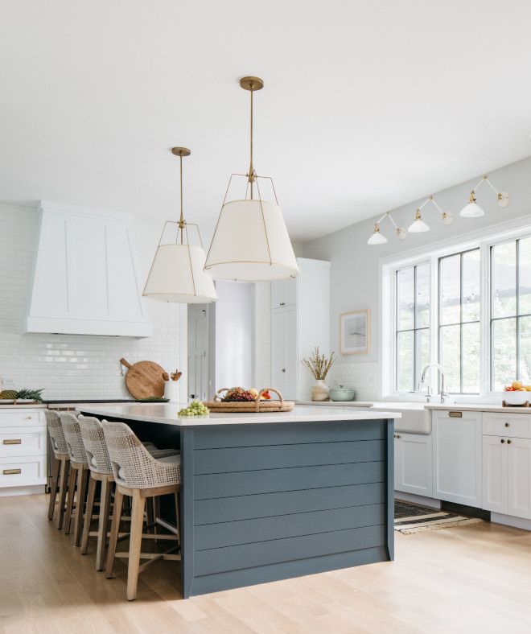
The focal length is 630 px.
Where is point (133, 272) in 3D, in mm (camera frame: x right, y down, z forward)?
(-1502, -507, 7145)

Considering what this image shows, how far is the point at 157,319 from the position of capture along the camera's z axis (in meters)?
7.68

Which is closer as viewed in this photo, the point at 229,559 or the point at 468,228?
the point at 229,559

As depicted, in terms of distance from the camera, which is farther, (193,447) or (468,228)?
(468,228)

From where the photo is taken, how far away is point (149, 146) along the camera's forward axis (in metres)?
5.16

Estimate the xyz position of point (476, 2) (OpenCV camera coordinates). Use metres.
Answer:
(1.08, -1.61, 3.22)

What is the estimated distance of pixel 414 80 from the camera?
4039mm

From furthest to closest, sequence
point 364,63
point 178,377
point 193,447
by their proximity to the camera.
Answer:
point 178,377, point 364,63, point 193,447

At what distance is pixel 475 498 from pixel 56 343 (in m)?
4.63

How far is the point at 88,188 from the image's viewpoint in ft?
20.6

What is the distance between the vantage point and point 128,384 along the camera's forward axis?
7332 millimetres

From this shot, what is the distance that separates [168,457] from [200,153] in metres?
2.87

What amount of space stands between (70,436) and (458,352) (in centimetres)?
373

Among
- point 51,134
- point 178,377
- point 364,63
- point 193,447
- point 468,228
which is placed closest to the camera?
point 193,447

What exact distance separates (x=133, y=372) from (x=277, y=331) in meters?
1.93

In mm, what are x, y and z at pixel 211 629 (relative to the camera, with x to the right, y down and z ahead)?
(-236, 1359, 2736)

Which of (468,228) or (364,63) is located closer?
(364,63)

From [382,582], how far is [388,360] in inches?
152

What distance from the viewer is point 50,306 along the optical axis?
259 inches

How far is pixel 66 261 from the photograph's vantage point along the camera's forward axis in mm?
6770

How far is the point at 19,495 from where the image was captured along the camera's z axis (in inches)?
244

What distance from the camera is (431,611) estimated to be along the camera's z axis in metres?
2.97

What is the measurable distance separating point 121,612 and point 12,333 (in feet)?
15.0
